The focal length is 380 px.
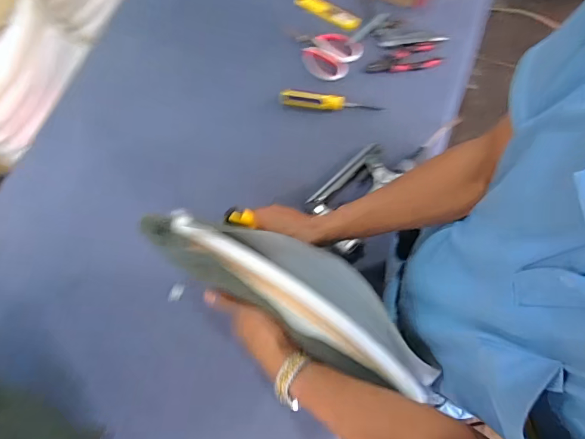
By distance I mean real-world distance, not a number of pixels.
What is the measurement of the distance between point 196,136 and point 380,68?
0.420 meters

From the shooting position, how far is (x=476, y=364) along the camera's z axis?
308 mm

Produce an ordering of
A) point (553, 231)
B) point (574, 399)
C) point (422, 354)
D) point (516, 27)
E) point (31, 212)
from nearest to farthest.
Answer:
point (574, 399) < point (553, 231) < point (422, 354) < point (31, 212) < point (516, 27)

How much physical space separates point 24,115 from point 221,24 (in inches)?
36.93

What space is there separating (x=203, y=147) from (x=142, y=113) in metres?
0.140

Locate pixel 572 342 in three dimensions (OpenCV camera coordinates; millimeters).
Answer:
(166, 73, 212)

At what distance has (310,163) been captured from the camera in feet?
2.679

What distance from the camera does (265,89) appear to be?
78.9cm

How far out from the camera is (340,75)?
2.450 feet

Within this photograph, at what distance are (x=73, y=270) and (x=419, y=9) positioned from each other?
83.7cm

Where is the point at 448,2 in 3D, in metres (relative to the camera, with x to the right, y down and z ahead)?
(0.329, -0.456, 0.766)

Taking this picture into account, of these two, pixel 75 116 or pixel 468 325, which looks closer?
pixel 468 325

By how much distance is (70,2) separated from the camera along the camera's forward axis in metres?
1.282

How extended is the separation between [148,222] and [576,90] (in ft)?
1.403

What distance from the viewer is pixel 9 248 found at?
80.0cm

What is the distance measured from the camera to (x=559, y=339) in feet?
0.724

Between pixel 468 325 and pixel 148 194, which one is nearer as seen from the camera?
pixel 468 325

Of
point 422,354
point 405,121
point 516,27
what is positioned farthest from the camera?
point 516,27

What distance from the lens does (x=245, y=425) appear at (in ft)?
2.389

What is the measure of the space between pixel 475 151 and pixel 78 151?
2.565ft

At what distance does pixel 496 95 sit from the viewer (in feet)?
4.787

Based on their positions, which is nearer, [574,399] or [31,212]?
[574,399]

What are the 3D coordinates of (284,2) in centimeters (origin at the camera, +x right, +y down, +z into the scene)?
(-1.6, -46.5, 80.7)
